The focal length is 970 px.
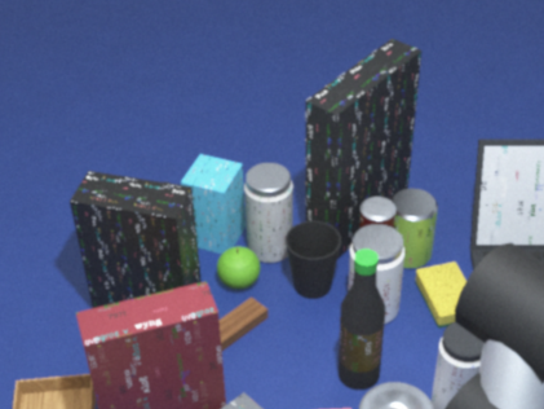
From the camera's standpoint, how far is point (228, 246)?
60.74 inches

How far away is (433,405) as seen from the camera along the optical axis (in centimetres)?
130.0

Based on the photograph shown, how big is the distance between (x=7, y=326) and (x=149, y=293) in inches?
8.78

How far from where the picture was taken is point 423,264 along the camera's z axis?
152.1 centimetres

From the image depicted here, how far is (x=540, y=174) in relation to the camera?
4.870 ft

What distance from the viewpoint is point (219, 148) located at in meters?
1.77

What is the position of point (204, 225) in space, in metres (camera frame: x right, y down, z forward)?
(-0.105, 0.034, 1.530)

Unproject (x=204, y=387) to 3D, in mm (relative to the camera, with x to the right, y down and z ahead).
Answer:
(-87, 238, 1262)

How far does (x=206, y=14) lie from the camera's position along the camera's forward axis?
211.6cm

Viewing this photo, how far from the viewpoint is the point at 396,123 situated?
150.0 centimetres

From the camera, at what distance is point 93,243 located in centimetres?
137.3

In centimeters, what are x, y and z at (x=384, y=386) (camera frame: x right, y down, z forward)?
(15.4, 24.9, 131.6)

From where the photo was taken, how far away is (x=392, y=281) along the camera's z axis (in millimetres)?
1376
